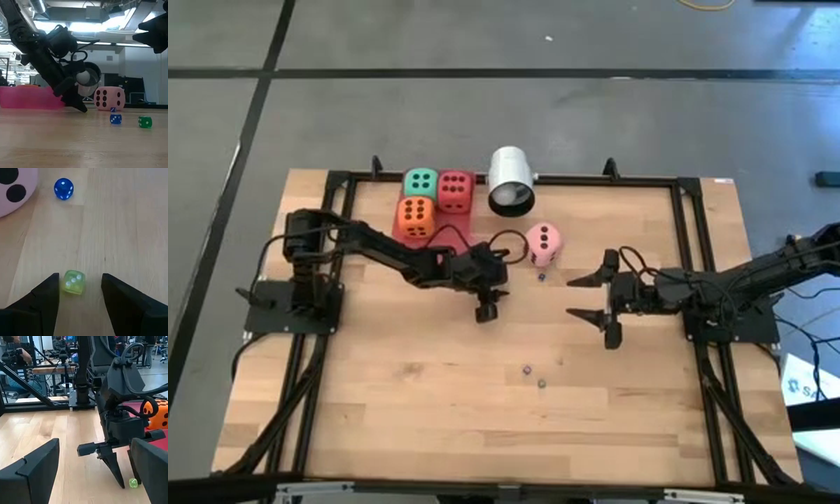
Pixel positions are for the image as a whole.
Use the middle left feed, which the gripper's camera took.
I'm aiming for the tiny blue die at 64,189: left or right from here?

left

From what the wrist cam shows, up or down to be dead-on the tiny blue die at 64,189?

up

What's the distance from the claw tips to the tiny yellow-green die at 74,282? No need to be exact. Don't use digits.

one centimetre

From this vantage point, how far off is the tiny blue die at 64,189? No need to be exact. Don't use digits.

fourteen centimetres

